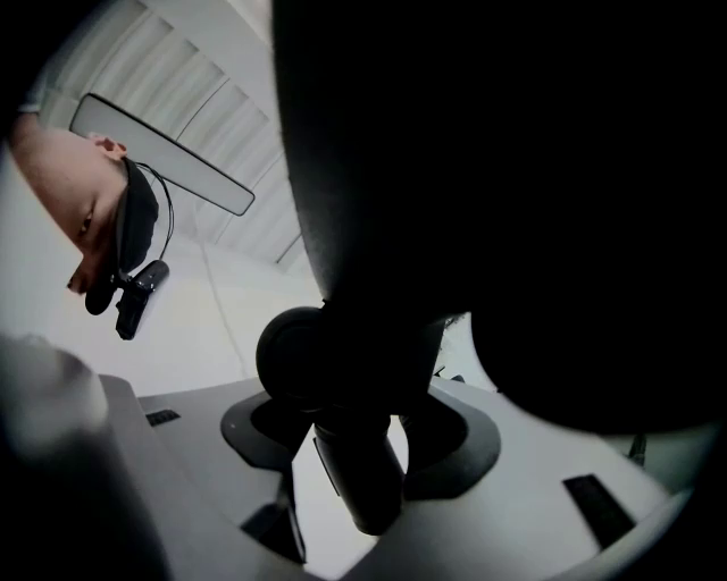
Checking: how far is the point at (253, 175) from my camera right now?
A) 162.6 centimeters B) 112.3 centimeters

B

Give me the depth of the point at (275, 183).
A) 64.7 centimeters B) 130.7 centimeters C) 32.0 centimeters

B

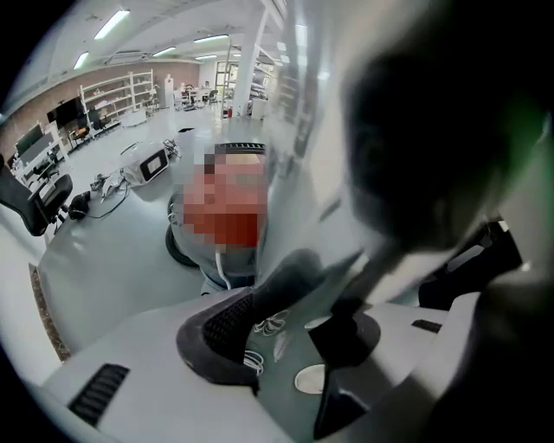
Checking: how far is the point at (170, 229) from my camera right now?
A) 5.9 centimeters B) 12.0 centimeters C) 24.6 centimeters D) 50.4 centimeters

D

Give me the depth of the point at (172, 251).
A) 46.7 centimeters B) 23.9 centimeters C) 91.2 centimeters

A

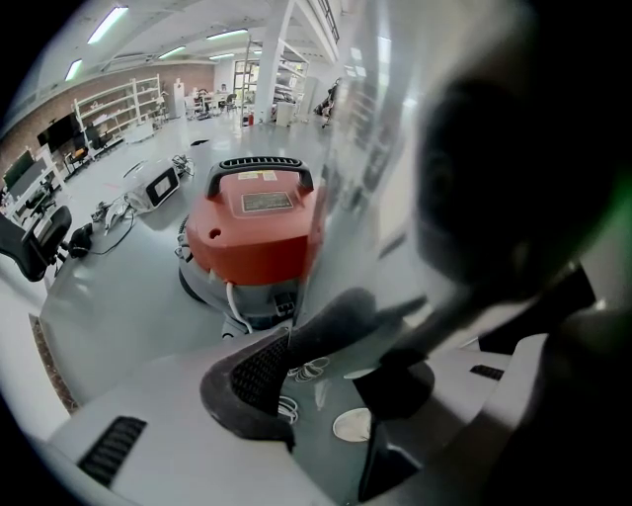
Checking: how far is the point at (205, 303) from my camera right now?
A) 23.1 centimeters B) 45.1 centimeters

B

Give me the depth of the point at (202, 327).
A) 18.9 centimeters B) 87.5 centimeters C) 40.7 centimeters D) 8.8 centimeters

C

